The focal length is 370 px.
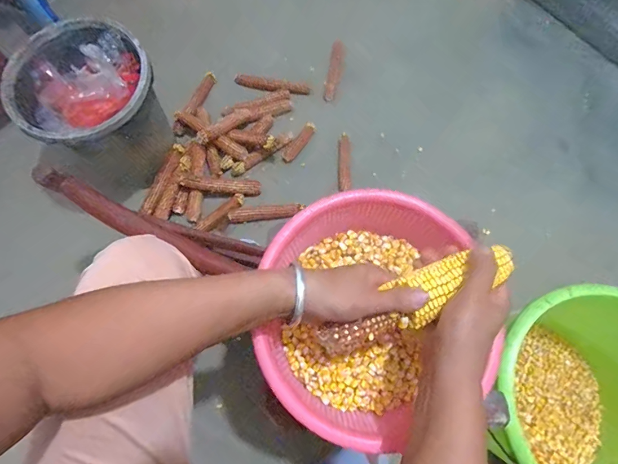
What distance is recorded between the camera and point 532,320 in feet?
1.809

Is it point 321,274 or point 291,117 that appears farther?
point 291,117

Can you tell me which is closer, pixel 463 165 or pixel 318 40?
pixel 463 165

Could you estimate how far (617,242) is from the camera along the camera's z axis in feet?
3.021

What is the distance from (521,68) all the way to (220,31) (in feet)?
3.604

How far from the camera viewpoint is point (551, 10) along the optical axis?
1.097 m

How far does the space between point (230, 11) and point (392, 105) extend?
79.4 cm

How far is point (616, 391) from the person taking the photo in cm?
70.2

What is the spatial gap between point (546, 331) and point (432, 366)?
0.602 meters

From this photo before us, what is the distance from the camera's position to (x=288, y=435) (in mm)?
787

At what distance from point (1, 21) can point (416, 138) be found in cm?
125.1

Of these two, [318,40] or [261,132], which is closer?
[261,132]

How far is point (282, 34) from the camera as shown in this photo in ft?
4.670

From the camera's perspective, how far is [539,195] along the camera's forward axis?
1019 millimetres

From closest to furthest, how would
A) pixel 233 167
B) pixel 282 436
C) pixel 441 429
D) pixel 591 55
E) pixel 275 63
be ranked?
pixel 441 429 < pixel 282 436 < pixel 233 167 < pixel 591 55 < pixel 275 63

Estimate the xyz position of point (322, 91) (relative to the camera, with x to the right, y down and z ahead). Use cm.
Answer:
(3.8, -39.9, 104.3)

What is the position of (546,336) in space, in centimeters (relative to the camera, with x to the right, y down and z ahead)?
(50.3, 22.2, 77.7)

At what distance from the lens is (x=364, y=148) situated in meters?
1.005

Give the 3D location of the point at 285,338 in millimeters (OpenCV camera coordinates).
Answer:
(-29, 133, 458)

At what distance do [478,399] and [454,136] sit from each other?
0.919 metres

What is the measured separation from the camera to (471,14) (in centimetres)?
116.3

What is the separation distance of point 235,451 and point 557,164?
3.599ft

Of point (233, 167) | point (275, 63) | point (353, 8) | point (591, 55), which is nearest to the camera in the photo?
point (233, 167)
